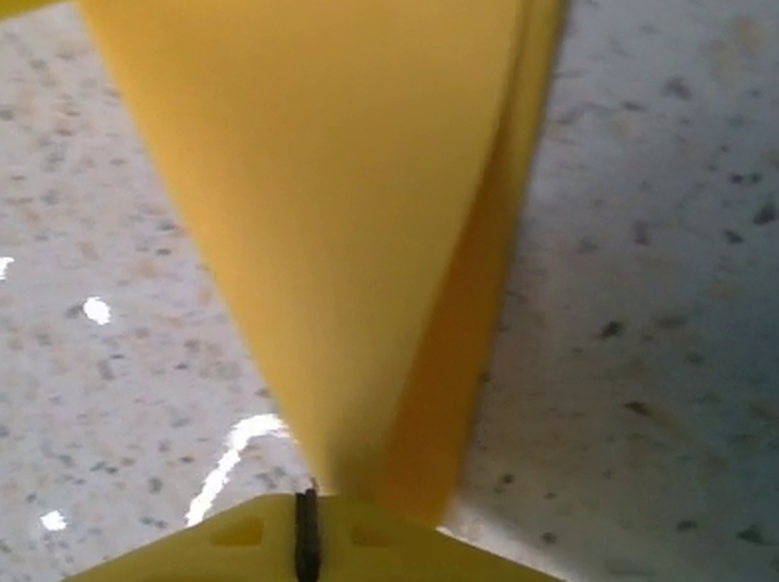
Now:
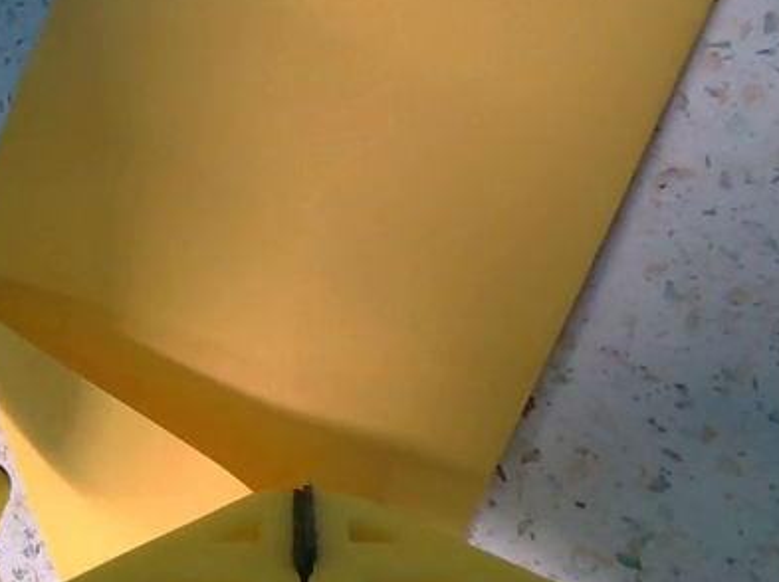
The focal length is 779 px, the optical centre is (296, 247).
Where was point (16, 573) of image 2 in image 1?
[48, 197]
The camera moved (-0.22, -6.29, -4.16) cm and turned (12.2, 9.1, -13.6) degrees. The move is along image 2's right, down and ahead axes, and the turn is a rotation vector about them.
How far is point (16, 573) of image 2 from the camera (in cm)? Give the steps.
In image 1: (48, 197)
Lens distortion: small
Without the rotation = (48, 197) rotated by (-12.2, -9.1, 13.6) degrees = (-96, 288)
Parallax in y = 288 − 573 = -285 px
Pixels from centre = 288 − 247 = 41 px
Depth = (focal length × move down − pixels from centre × move ahead) / parallax = (779 × (-6.29) − 41 × (-4.16)) / (-285) = (-4899.91 − (-170.56)) / (-285) = -4729.35 / (-285) = 16.6 cm
